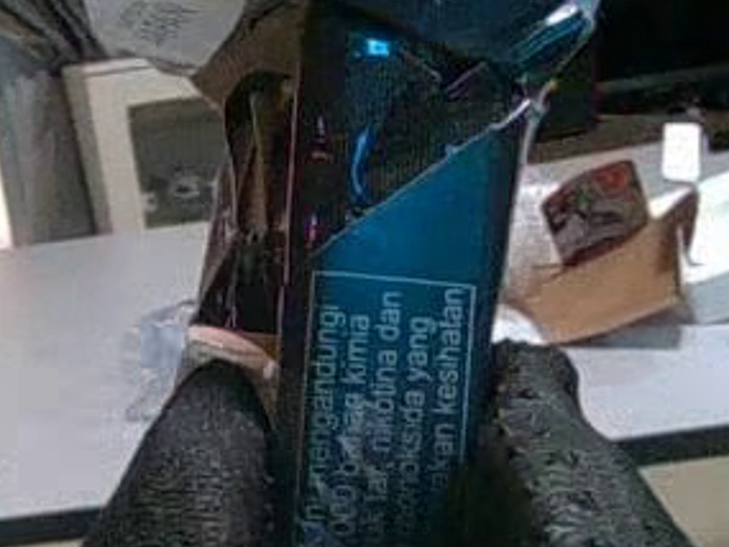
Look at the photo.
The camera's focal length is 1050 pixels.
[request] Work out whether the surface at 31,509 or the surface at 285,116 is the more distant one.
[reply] The surface at 31,509, by depth.
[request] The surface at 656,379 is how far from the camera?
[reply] Its depth is about 51.0cm.
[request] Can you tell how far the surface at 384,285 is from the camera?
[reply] About 7.8cm.
